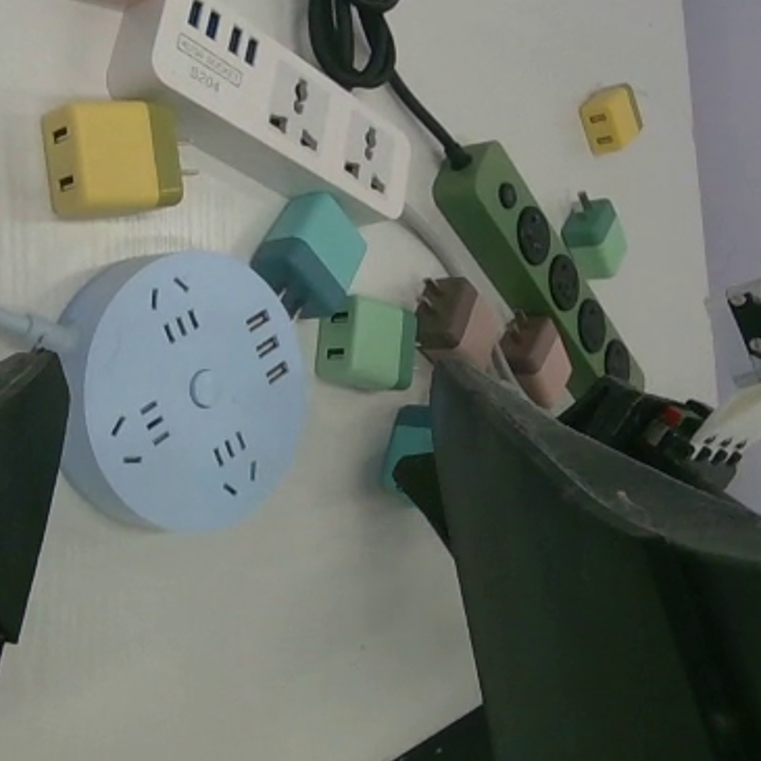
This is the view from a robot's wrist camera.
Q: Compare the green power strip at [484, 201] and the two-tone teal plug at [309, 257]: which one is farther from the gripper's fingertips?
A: The green power strip
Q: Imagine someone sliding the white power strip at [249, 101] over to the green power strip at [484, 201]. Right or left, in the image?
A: Right
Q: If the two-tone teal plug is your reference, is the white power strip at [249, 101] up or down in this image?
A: Up
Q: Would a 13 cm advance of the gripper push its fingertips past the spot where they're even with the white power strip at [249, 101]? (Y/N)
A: N
